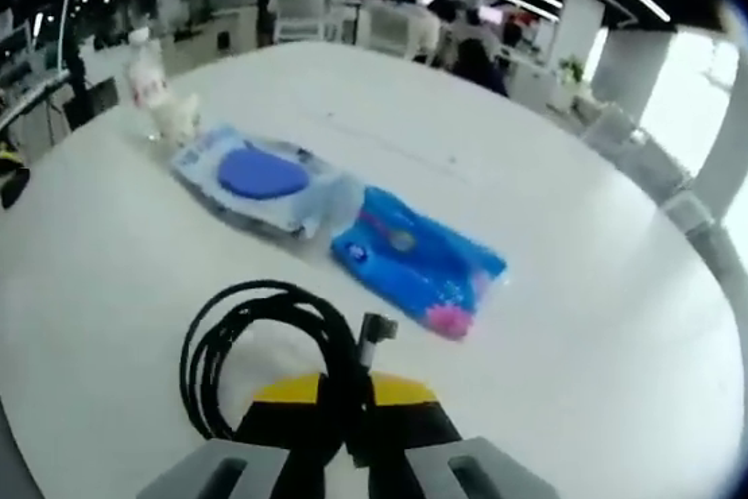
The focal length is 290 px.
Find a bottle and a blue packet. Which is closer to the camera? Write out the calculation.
Bottle: at (148, 73), depth ~ 27.2 cm
Blue packet: at (421, 260), depth ~ 22.6 cm
Comparison: 22.6 < 27.2
Answer: blue packet
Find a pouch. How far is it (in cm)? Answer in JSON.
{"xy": [262, 180], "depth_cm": 27.8}
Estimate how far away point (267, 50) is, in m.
0.734
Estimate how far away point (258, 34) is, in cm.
279.4
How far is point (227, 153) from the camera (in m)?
0.313
